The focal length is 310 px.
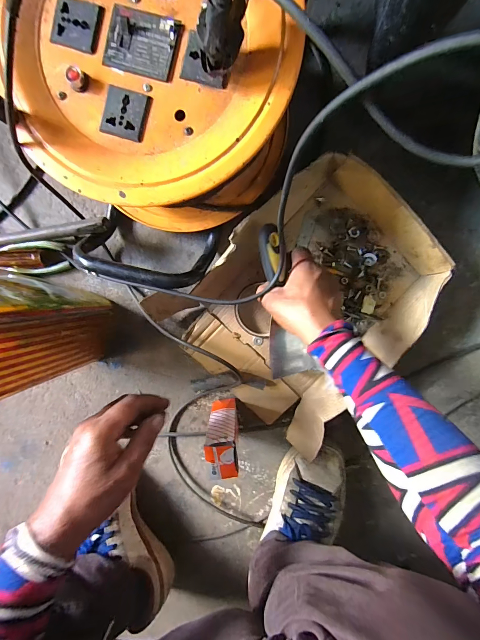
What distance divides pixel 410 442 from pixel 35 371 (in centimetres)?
38.5

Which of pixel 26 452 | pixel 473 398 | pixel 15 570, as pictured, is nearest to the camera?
pixel 15 570

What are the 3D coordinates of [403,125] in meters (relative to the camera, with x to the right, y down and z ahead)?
(0.229, -0.273, 0.435)

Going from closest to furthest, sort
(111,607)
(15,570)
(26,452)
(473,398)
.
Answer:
1. (15,570)
2. (111,607)
3. (473,398)
4. (26,452)

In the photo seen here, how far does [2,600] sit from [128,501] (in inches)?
10.87

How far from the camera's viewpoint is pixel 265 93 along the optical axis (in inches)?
10.75

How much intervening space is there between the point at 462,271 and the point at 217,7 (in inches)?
18.29

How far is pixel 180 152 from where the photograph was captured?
29.4 centimetres

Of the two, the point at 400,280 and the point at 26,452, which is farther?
the point at 26,452

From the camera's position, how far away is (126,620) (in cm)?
40.3

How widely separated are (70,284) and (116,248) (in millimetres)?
94

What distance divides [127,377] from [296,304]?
0.314 meters

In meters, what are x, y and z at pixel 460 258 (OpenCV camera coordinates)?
(0.338, -0.094, 0.475)

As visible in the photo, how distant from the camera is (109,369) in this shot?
500 millimetres

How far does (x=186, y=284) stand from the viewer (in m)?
0.392

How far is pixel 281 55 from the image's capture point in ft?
0.877

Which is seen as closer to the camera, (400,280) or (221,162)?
(221,162)

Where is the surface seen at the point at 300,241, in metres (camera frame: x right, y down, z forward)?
(0.090, -0.118, 0.462)

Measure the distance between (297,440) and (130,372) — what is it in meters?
0.283

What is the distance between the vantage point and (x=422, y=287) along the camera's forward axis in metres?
0.449

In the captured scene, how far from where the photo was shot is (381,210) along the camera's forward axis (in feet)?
1.373

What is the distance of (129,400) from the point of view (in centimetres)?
31.0

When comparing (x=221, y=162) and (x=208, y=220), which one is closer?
(x=221, y=162)
